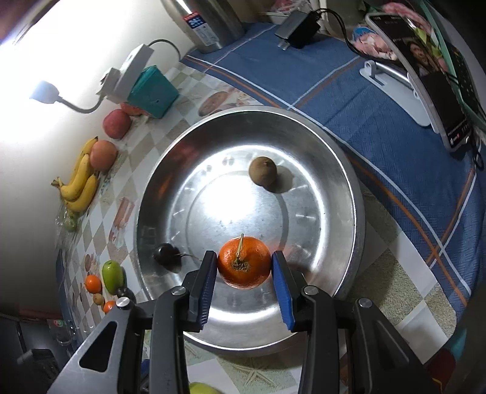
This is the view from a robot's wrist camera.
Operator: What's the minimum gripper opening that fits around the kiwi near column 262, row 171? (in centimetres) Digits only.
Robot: 3
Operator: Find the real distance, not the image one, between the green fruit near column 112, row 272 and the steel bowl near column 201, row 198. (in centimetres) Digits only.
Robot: 19
